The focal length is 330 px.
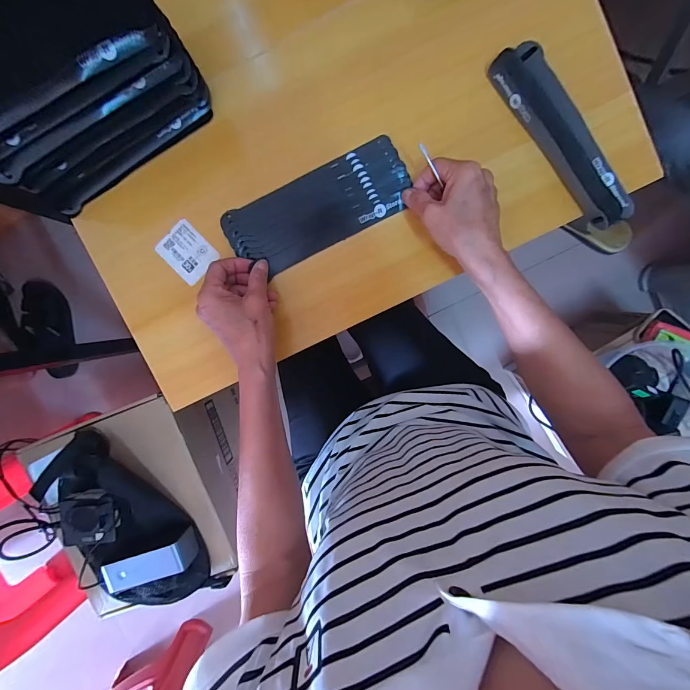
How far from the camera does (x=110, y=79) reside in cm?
28.7

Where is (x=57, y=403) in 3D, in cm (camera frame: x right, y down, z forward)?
(-83.2, 16.9, 96.7)

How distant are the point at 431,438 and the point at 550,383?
0.12m

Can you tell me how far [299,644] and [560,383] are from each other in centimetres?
28.9

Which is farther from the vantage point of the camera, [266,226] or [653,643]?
[266,226]

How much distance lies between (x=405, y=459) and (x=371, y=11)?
464 millimetres

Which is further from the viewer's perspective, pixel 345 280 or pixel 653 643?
pixel 345 280

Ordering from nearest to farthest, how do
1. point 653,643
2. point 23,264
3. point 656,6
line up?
point 653,643 → point 656,6 → point 23,264

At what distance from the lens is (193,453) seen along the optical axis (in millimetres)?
552

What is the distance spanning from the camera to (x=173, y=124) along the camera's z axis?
352 mm

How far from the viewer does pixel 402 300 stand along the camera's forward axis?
0.37 metres

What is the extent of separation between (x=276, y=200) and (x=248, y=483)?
0.961 feet

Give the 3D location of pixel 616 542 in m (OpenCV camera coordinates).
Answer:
(0.135, 0.099, 0.167)

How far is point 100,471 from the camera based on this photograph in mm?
505

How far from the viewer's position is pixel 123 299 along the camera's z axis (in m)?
0.38

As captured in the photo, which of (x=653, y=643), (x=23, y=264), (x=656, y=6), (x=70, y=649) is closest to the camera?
(x=653, y=643)

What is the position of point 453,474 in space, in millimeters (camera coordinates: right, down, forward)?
(82, 98, 253)

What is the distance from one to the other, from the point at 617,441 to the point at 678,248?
2.408 feet

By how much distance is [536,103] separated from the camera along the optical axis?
0.33 m

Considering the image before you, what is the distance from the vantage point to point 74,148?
318 mm

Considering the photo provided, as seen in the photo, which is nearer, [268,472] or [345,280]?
[268,472]

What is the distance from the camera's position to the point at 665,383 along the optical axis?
26.60 inches

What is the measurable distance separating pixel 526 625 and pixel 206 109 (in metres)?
0.48
